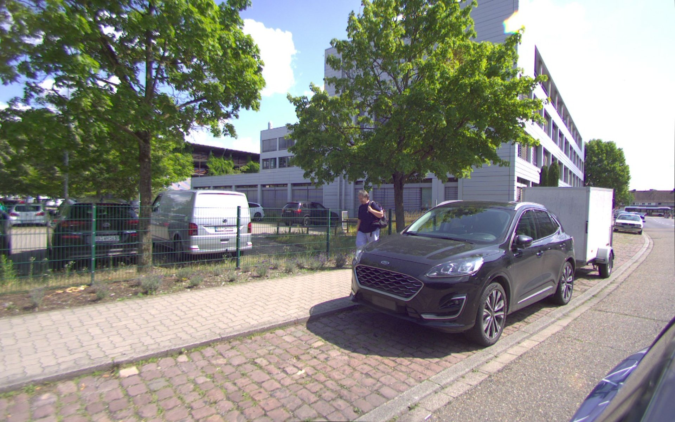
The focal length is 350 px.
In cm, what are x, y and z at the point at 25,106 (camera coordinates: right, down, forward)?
(-651, -204, 738)

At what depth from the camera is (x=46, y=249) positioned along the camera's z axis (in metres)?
5.18

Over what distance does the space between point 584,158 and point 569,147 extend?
63.6ft

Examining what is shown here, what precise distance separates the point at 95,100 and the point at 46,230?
83.2 inches

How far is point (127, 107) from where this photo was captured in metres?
6.11

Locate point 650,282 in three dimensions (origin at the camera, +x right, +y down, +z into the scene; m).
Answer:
(6.65, 1.52, 7.31)

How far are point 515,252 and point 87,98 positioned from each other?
6.67m

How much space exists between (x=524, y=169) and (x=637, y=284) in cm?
1786

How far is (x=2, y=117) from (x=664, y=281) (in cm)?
1455

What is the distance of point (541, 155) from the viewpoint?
97.1 ft

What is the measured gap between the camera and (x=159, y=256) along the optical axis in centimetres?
1041

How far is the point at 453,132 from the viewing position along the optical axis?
1117 cm

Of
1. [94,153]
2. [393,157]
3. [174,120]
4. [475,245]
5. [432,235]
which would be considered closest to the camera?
[475,245]

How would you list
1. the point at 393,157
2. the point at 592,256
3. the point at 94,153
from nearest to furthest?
1. the point at 592,256
2. the point at 94,153
3. the point at 393,157

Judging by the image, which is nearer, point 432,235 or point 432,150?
point 432,235

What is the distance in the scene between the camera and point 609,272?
316 inches

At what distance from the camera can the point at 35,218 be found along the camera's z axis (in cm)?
511

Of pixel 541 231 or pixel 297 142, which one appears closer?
pixel 541 231

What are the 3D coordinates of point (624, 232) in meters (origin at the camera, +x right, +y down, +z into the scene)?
(19.54, 1.68, 23.39)

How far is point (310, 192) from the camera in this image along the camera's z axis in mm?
33517

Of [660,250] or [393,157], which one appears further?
[660,250]

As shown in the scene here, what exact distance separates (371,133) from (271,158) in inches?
2246

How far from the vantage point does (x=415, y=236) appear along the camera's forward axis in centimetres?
476
